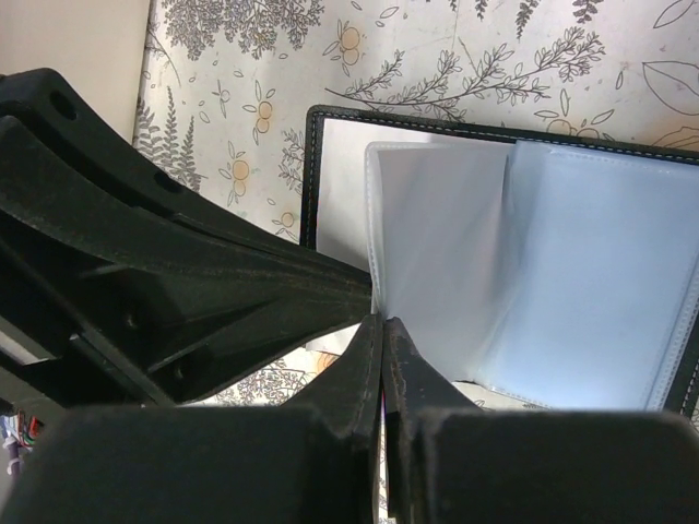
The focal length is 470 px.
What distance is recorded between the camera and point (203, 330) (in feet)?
0.512

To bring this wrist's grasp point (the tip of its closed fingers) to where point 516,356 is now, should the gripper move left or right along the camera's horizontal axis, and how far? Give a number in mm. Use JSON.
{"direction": "right", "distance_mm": 55}

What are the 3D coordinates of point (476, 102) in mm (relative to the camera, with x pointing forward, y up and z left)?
(187, 65, -51)

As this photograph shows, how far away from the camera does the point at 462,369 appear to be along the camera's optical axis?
0.597ft

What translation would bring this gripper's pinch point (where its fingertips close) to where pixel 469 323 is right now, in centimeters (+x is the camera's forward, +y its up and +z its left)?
(2.3, -0.3, -3.3)

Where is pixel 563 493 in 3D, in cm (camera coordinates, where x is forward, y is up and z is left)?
(2.9, -1.5, -1.4)

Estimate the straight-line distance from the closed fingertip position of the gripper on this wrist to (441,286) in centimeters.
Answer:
2.4

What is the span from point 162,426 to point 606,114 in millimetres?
177

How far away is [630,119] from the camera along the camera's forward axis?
0.157 metres

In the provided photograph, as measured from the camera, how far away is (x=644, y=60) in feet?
0.499

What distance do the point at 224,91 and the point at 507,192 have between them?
17.4 cm

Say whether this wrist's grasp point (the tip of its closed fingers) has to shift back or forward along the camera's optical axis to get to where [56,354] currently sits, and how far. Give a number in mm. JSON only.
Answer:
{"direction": "back", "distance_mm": 25}

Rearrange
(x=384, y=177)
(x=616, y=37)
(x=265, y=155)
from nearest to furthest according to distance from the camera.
(x=384, y=177) < (x=616, y=37) < (x=265, y=155)

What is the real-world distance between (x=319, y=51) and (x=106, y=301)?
0.504ft

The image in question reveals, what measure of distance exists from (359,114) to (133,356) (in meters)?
0.140

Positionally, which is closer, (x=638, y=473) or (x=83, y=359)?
(x=638, y=473)

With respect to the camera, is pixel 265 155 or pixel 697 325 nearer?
pixel 697 325

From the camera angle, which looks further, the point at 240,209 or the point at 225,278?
the point at 240,209

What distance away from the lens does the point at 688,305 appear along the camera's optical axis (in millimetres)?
149

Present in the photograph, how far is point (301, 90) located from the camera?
0.237 metres

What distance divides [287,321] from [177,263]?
0.047m

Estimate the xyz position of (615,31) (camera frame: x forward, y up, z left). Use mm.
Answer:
(156, 80, -92)

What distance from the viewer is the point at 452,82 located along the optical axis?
192mm

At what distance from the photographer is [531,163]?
16.8 centimetres

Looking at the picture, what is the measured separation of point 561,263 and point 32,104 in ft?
0.546

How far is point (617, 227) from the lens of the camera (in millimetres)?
157

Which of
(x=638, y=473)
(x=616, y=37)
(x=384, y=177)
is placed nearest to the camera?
(x=638, y=473)
